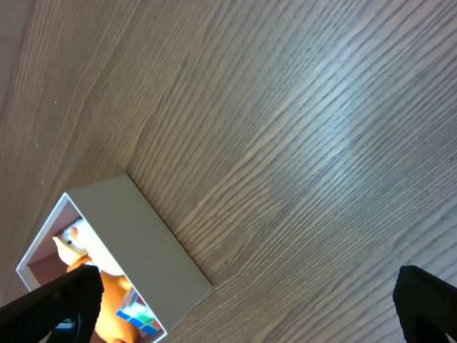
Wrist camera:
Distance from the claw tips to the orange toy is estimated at 40.0 cm.
